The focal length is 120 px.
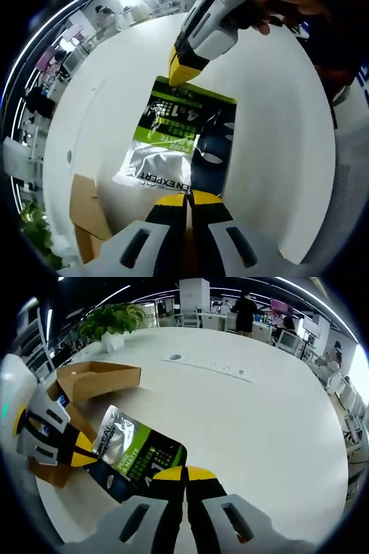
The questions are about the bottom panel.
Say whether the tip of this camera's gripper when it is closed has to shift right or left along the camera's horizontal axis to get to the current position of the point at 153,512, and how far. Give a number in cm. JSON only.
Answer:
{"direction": "left", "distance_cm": 2.7}

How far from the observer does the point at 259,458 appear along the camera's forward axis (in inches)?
5.83

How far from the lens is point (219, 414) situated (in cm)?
20.8

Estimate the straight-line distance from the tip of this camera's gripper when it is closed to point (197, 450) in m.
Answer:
0.040

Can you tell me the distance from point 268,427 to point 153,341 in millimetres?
621

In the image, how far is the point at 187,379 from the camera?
0.924 ft

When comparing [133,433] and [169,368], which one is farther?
[169,368]

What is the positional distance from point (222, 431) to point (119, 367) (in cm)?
28.0

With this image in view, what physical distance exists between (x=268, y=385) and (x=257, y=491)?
0.869ft

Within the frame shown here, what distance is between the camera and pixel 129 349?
0.497 metres

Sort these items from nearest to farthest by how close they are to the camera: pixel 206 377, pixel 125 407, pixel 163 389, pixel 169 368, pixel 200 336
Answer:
pixel 125 407 < pixel 163 389 < pixel 206 377 < pixel 169 368 < pixel 200 336

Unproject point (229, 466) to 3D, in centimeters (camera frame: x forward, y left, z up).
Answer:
(14.7, -6.2, -7.3)

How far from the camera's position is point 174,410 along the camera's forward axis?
0.718ft

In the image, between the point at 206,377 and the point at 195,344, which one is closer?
the point at 206,377

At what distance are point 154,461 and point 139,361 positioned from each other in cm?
36.3

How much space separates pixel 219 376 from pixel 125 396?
0.235m

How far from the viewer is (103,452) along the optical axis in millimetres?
139

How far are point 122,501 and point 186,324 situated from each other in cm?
341.9

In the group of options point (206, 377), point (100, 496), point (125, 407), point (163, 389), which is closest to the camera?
point (100, 496)

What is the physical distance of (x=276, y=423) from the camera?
0.186 meters

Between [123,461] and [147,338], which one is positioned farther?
[147,338]

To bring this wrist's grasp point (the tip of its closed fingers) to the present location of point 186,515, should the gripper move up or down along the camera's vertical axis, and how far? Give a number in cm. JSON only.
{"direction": "down", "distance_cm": 7.4}

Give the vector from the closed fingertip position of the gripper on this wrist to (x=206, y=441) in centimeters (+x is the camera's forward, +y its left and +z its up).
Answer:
(4.8, -2.2, 1.4)

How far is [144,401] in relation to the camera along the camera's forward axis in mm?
238

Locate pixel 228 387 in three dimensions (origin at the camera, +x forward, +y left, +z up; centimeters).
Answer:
(25.8, -10.0, 6.0)

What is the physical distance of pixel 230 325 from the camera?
214.4cm

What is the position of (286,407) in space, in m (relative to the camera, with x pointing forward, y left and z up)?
(0.212, -0.239, 0.015)
